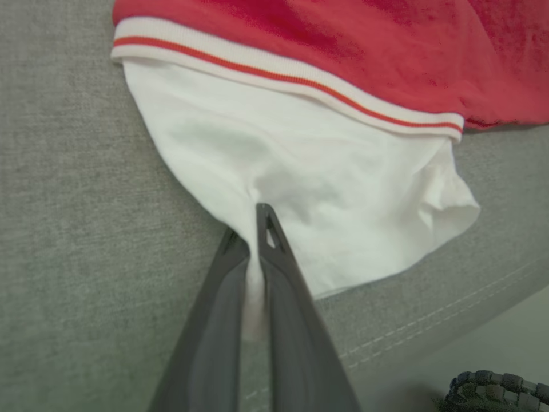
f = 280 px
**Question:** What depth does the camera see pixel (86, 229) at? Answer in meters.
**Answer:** 0.081 meters

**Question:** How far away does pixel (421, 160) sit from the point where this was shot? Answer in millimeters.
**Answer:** 137 millimeters

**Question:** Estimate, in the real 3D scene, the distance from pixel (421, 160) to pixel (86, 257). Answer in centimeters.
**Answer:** 14.3 centimeters

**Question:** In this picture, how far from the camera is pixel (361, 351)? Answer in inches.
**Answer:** 4.3 inches

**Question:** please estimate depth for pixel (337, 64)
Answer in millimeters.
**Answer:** 132 millimeters

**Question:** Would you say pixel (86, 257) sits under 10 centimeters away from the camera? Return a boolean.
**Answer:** True

